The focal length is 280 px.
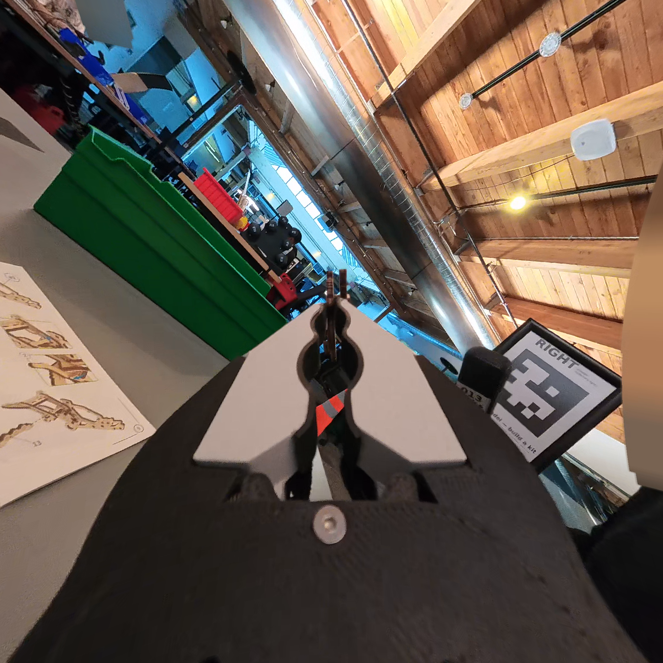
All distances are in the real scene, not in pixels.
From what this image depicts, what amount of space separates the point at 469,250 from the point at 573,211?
1.512m

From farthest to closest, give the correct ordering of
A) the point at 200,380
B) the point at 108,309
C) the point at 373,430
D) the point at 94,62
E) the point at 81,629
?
the point at 94,62 → the point at 200,380 → the point at 108,309 → the point at 373,430 → the point at 81,629

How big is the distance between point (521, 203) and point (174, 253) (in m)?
3.807

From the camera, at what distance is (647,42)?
5.719 ft

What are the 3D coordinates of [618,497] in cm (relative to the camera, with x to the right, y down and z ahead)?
(428.4, 247.6, 415.1)

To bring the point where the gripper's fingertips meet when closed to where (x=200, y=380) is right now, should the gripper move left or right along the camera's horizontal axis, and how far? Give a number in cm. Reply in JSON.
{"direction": "left", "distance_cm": 14.2}

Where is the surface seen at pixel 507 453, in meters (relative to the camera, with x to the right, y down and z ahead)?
(0.041, 0.028, 0.065)

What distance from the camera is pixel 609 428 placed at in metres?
4.141

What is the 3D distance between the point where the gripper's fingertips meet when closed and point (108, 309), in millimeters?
235

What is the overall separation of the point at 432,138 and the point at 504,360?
441.4 cm

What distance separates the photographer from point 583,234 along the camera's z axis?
3001mm

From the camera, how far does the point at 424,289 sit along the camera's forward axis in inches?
195.43

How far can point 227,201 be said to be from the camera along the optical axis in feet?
5.027

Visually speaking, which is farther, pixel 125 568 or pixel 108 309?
pixel 108 309

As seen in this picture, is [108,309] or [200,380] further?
[200,380]

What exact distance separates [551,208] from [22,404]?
13.624 ft

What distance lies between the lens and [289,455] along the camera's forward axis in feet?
0.225

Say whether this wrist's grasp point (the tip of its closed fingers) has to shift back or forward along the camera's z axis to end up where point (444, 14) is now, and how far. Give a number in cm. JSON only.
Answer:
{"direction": "forward", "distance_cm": 201.2}

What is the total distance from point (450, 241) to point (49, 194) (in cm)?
501.0

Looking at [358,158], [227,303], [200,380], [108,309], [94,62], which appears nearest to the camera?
[108,309]

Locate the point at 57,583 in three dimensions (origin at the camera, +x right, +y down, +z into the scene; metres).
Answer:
(-0.107, 0.098, 0.108)

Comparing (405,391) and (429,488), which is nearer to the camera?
(429,488)

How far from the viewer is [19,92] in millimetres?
2136

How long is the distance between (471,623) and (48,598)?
153 millimetres

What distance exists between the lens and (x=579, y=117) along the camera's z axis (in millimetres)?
2212

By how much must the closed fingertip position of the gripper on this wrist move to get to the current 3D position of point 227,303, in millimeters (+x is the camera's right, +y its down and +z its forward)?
(-136, -22, 209)

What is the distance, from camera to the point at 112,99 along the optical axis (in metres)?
2.288
